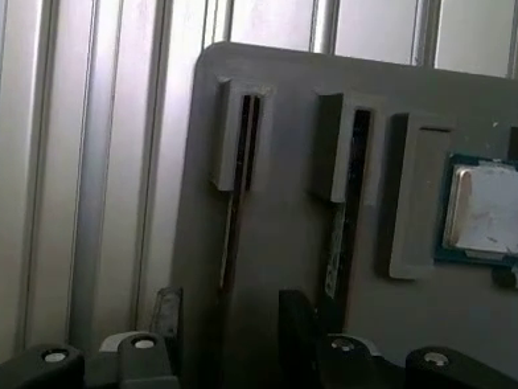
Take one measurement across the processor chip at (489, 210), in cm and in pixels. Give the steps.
Real span ≈ 3.5 cm
Endpoints: (482, 262), (496, 161)
Apparent span = sqrt((496 - 482)^2 + (262 - 161)^2) = 102 px
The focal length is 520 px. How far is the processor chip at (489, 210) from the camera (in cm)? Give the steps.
Distance from the camera = focal length * real span / apparent span = 520 * 3.5 / 102 = 17.8 cm
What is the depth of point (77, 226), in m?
0.18
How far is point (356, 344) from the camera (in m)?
0.11
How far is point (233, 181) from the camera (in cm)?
16.7
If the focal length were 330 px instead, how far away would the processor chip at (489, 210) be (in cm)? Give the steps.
Distance from the camera = focal length * real span / apparent span = 330 * 3.5 / 102 = 11.3 cm
